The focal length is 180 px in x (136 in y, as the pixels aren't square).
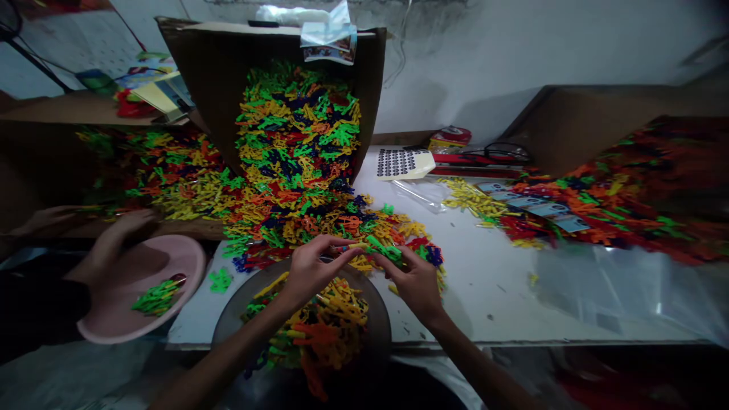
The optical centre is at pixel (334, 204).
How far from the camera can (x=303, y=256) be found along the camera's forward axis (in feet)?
0.82

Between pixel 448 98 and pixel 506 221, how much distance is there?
3.036 ft

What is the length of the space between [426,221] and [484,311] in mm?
352

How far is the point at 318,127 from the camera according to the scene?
66.4cm

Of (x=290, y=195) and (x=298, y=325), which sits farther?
(x=290, y=195)

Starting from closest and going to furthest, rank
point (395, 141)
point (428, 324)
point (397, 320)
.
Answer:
point (428, 324)
point (397, 320)
point (395, 141)

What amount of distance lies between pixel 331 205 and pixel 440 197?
1.542 feet

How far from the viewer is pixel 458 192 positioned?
0.79m

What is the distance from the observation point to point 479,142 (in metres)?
1.02

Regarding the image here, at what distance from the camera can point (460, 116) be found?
3.318ft

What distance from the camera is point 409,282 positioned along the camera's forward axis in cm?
25.3

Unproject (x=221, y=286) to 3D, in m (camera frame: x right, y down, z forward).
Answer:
(-0.304, 0.294, 0.482)

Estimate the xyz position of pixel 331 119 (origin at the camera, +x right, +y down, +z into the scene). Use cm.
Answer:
(-0.8, -41.4, 66.6)

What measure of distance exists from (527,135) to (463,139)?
0.30 metres

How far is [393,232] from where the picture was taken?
611mm

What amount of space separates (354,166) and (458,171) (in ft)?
1.73

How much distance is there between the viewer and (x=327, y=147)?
69.6cm

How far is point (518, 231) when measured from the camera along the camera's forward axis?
625 millimetres

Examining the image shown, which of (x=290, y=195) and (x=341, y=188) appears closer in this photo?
(x=290, y=195)

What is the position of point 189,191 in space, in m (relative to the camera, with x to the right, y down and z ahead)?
(-0.565, -0.061, 0.700)

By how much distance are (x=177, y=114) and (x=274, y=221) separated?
567mm

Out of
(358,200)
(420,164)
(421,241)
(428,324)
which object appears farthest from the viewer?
(420,164)
